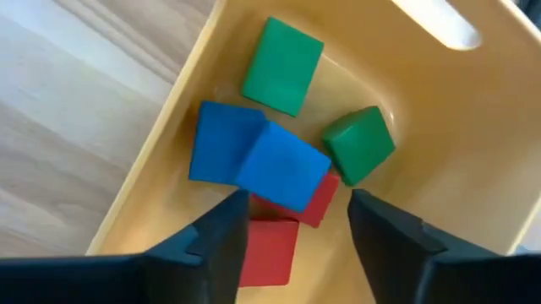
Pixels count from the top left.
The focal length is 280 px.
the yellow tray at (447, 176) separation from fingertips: 7.6cm
